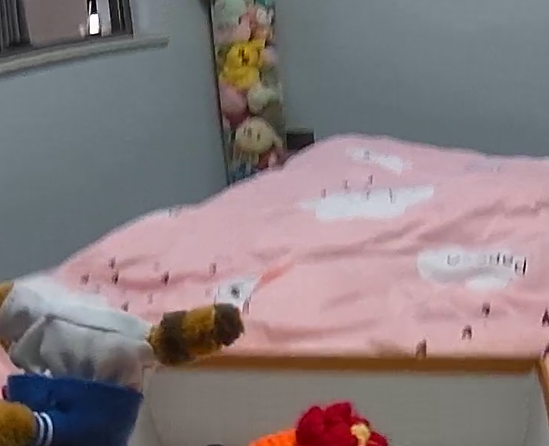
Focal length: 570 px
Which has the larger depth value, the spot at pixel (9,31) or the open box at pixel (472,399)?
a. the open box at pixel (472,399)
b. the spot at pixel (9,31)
b.
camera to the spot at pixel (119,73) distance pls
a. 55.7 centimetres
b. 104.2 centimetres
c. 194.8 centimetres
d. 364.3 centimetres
c.
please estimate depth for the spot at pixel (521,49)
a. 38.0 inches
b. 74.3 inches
b.
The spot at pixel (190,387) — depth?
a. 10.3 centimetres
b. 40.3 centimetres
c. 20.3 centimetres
b.
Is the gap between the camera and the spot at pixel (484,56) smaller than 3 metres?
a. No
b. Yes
b.
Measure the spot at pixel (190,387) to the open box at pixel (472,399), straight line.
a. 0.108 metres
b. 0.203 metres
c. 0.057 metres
b.
